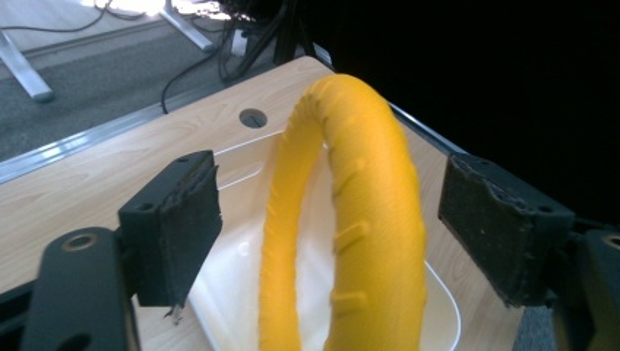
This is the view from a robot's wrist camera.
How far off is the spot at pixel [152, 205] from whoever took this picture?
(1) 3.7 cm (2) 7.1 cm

2

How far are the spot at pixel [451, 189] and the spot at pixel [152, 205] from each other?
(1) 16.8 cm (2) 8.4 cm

2

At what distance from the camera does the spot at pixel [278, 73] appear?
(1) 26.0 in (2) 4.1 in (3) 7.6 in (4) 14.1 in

1

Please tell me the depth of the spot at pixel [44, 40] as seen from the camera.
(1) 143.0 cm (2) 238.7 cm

1

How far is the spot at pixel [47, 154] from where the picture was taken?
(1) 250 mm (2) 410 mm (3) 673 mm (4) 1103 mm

4

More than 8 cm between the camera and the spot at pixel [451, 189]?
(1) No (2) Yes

2

